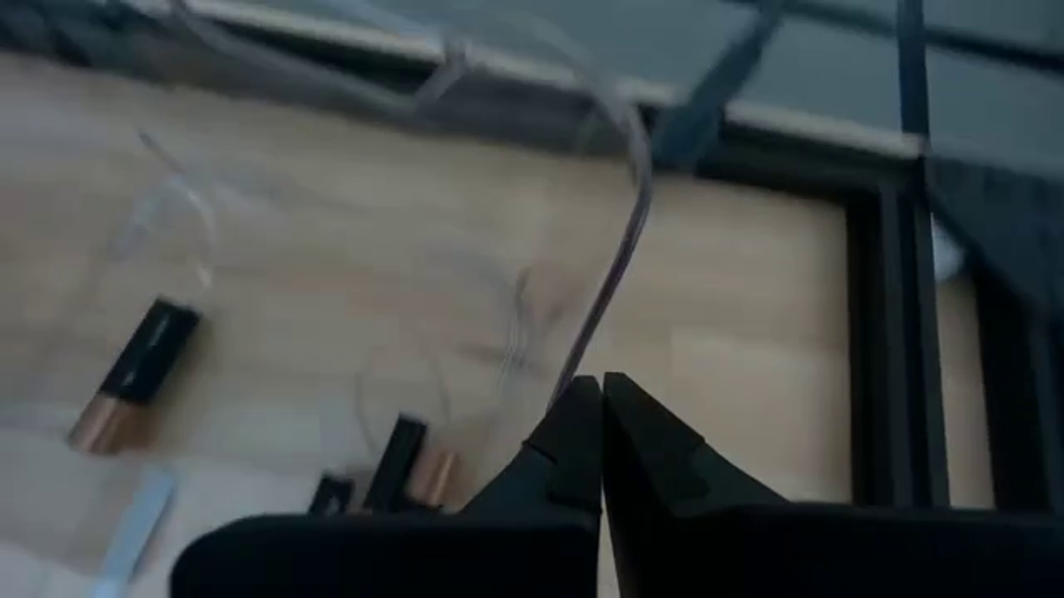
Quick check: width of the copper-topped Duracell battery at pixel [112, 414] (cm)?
1.5 cm
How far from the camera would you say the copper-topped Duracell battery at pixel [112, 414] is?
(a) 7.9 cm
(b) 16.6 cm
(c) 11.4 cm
(b) 16.6 cm
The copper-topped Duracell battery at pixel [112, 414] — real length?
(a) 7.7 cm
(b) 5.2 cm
(b) 5.2 cm
